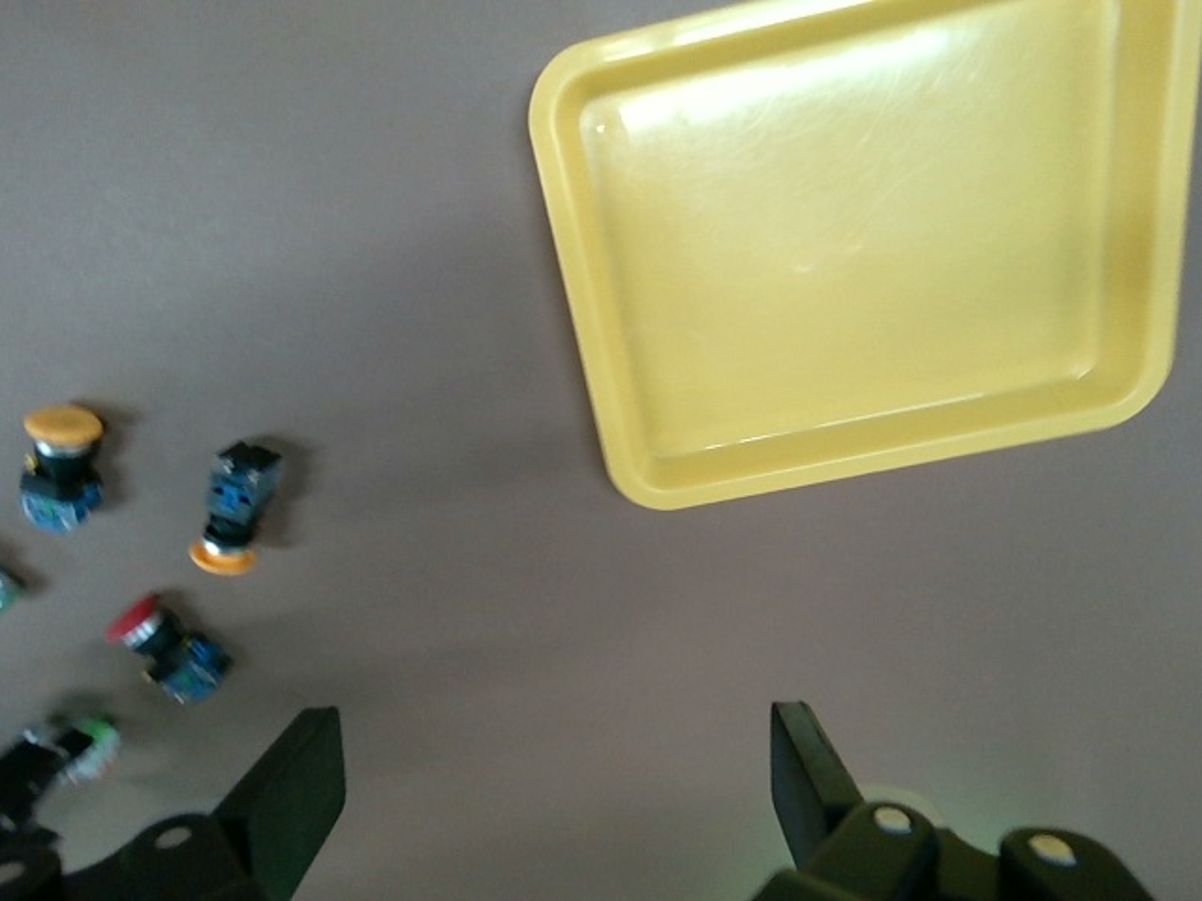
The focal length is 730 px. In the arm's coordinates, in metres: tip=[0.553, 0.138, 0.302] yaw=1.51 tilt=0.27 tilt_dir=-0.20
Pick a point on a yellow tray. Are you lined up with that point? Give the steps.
Yellow tray: at (870, 235)
Spot straight below the gripper: (599, 374)
Error right in the image ≈ 0.156 m
Error up in the image ≈ 0.076 m
Image right, in the arm's axes = (cos(yaw), sin(yaw)) = (cos(1.51), sin(1.51)) = (0.061, 0.998)
Image up, in the arm's axes = (-sin(yaw), cos(yaw)) = (-0.998, 0.061)
Move = error right * image right + error up * image up = 0.156 * (0.061, 0.998) + 0.076 * (-0.998, 0.061) = (-0.066, 0.160) m
Goal = tip + move = (0.553, 0.138) + (-0.066, 0.160) = (0.487, 0.298) m
Length of the move = sqrt((-0.066)^2 + 0.160^2) = 0.173 m
Lined up (within 0.02 m)? 0.173 >= 0.02, so no
